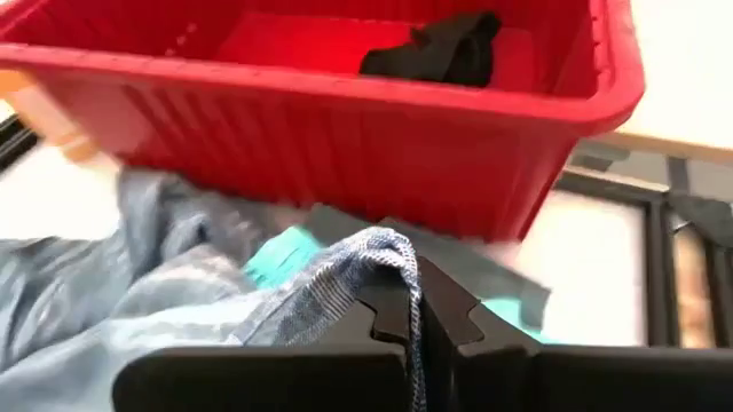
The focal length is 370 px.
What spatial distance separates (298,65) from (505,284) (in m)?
0.44

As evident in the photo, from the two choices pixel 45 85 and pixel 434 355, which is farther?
pixel 45 85

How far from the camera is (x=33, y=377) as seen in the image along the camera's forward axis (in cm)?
27.7

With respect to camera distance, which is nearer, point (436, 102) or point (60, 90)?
point (436, 102)

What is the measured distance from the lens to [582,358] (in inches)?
1.37

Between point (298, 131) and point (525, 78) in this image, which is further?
point (525, 78)

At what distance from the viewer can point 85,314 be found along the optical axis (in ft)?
1.20

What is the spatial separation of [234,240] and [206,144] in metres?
0.10

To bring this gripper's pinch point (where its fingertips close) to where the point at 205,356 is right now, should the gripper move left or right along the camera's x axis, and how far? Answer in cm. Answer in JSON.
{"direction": "left", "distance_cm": 2.6}

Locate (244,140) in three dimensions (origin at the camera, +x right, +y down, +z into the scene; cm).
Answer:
(-11.7, -6.3, 35.0)

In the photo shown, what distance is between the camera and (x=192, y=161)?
1.351 feet

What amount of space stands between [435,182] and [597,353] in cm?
30.1

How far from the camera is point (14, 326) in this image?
35.9 centimetres

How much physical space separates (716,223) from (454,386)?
1.570 feet

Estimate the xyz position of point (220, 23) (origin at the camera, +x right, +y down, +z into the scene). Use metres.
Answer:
(-0.254, -0.316, 0.635)

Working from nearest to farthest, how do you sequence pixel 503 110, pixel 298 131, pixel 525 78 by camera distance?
1. pixel 503 110
2. pixel 298 131
3. pixel 525 78

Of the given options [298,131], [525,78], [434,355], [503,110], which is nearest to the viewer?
[434,355]

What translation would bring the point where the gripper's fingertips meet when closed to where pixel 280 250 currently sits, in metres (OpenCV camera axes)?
(-0.081, 0.016, 0.187)

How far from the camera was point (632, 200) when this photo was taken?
428 millimetres

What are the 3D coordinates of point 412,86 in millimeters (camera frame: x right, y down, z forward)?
(30, -82, 253)

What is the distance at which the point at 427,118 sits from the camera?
0.861 ft

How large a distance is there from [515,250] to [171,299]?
0.34 m

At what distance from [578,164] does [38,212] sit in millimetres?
704

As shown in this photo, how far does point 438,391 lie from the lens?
72 millimetres

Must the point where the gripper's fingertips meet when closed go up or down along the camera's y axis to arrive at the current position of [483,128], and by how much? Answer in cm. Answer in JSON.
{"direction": "up", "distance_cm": 7.3}

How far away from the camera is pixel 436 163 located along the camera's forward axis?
30.6 cm

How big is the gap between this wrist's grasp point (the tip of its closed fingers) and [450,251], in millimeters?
298
